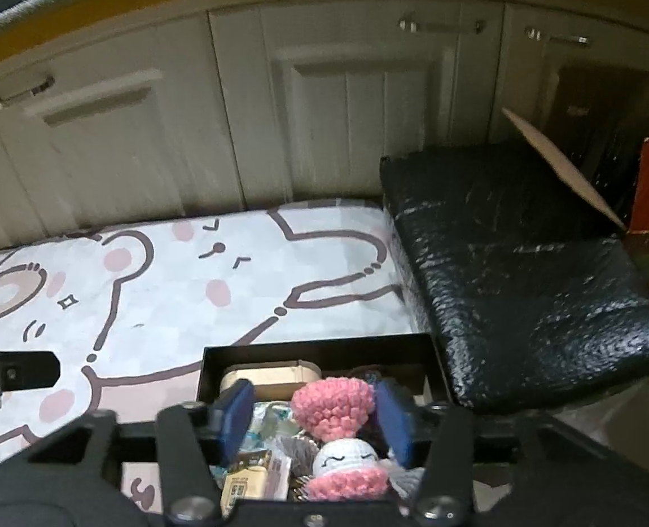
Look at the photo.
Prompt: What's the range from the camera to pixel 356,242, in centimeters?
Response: 53.6 centimeters

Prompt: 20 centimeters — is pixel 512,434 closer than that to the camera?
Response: yes

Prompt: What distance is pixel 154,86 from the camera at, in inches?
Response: 18.0 inches

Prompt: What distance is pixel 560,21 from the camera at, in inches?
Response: 16.3 inches

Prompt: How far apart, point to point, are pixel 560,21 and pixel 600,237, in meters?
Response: 0.285 meters

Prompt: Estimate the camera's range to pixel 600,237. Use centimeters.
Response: 38.8 centimeters

